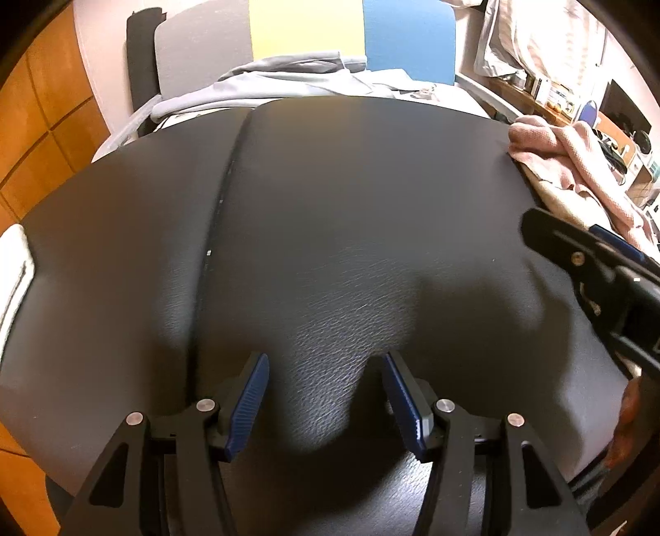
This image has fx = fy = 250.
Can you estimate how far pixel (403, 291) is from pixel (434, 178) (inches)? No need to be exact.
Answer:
5in
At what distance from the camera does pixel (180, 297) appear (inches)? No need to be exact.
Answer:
6in
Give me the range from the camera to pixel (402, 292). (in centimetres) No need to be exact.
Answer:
15cm
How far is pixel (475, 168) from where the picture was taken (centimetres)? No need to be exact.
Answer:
22cm
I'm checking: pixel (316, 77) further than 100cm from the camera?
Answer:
no
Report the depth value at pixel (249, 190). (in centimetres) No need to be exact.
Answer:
20cm
